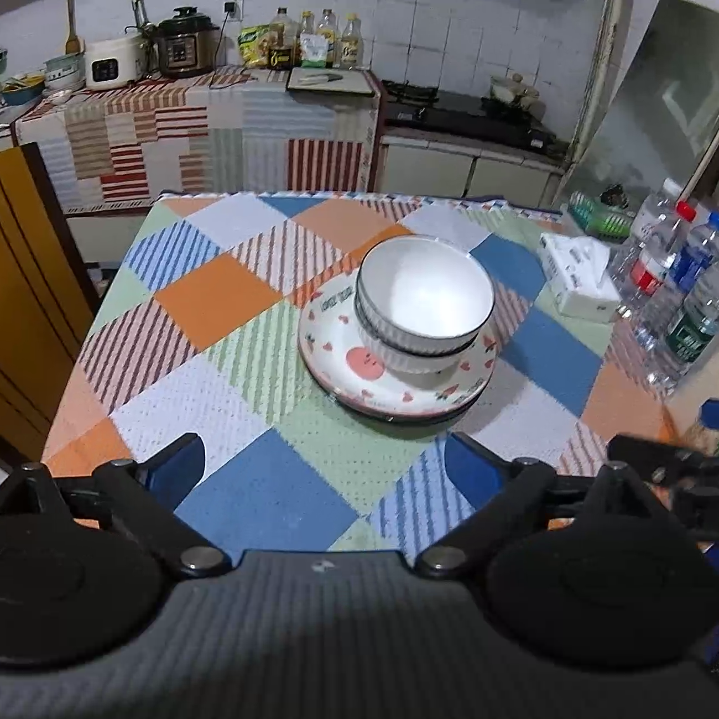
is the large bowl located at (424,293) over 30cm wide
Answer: No
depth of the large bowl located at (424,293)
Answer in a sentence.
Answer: The camera's distance to the large bowl located at (424,293) comes out to 36.5cm.
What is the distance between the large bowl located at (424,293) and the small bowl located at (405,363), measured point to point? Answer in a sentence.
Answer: A straight line from the large bowl located at (424,293) to the small bowl located at (405,363) would be 6.8cm long.
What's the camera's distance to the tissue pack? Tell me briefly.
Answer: From the lens, the tissue pack is about 49.5cm away.
